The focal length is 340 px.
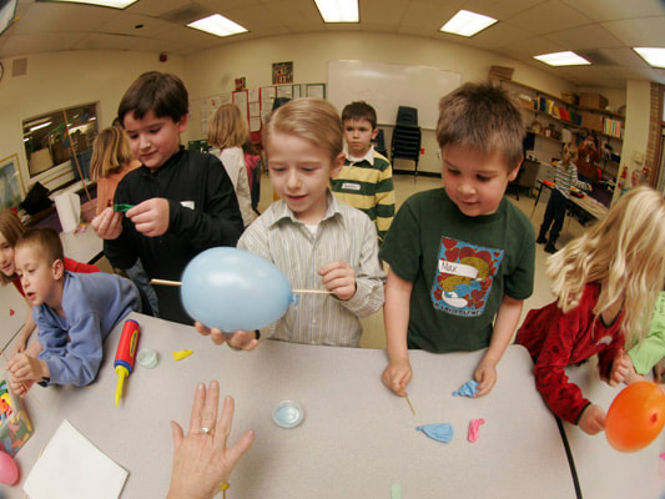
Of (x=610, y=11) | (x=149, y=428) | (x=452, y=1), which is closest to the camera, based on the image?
(x=610, y=11)

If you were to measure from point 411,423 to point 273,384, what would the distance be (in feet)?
1.32

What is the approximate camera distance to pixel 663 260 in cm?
69

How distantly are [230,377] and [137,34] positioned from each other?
0.96 metres

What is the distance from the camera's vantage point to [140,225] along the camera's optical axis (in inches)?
33.7

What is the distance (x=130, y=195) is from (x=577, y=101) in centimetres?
130

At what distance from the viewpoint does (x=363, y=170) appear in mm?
1906

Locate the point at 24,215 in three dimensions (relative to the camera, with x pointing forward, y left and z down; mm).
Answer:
(761, 693, -77)

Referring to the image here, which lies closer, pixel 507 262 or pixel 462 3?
pixel 462 3

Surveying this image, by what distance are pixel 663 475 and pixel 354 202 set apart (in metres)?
1.54

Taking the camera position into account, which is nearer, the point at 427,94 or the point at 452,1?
the point at 452,1

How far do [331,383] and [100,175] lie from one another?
2.97 feet

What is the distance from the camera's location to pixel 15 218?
74 cm

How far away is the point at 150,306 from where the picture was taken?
4.67 ft

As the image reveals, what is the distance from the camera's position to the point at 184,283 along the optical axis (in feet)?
2.53

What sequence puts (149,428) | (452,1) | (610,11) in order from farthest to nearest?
(149,428)
(452,1)
(610,11)

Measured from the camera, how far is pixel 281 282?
0.78m

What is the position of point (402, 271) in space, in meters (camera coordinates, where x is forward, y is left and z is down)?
(1.03, -0.22, 0.07)

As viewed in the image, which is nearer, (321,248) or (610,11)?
(610,11)

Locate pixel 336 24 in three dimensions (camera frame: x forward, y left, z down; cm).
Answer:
(85, -1, -57)

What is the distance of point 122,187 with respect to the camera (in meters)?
1.11

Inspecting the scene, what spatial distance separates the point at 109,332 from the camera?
117 cm

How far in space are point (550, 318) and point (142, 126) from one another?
1405 mm
